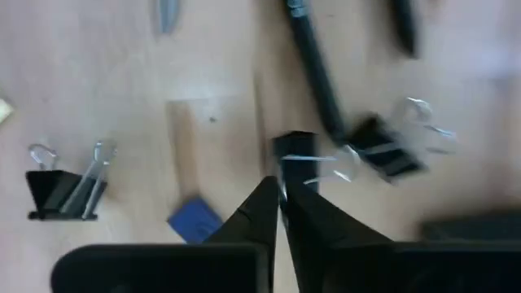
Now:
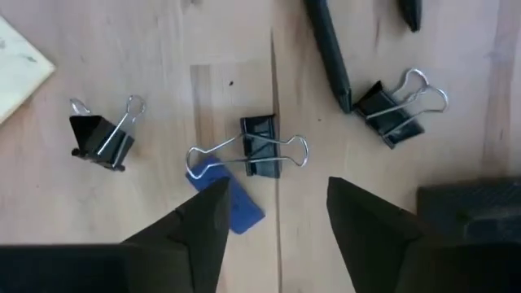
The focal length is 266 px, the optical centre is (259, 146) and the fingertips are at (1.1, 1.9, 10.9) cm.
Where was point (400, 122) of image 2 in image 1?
[398, 157]
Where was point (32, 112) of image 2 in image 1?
out of view
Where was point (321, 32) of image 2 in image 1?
[310, 68]
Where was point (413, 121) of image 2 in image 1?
[413, 155]
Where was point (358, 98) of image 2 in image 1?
[352, 132]
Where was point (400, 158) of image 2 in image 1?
[400, 193]
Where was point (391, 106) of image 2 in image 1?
[388, 140]
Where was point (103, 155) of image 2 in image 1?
[72, 210]
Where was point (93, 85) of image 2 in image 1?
[57, 126]
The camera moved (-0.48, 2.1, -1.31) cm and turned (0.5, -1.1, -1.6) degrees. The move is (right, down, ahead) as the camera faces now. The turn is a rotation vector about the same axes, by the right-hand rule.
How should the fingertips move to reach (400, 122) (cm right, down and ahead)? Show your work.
In image 1: (398, 157)
Lens distortion: small
Corrected for the turn = (398, 157) rotated by (-0.5, 1.1, 1.6) degrees = (404, 163)
Shift in y = 163 − 122 = 41 px
Pixels from centre = 163 − 146 = 17 px
Depth = (focal length × move down − pixels from centre × move ahead) / shift = (266 × 2.1 − 17 × (-1.31)) / 41 = (558.6 − (-22.27)) / 41 = 580.87 / 41 = 14.2 cm
Right of the camera = (x − centre x) × depth / focal length = (400 − 259) × 14.2 / 266 = 7.5 cm
Down from the camera = (y − centre y) × depth / focal length = (122 − 146) × 14.2 / 266 = -1.3 cm
Offset = (right, down, depth) − fingertips = (7.5, -1.3, 14.2) − (1.1, 1.9, 10.9) = (6.4, -3.2, 3.3) cm
Is that point where the fingertips would close? no
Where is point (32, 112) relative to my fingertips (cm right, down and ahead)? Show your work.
In image 1: out of view, so can't triangulate
Estimated depth ≈ 14.2 cm
Right of the camera ≈ -12.3 cm
Down from the camera ≈ -1.8 cm
Offset = (right, down, depth) − fingertips = (-12.3, -1.8, 14.2) − (1.1, 1.9, 10.9) = (-13.4, -3.7, 3.3) cm
Is that point where the fingertips would close? no
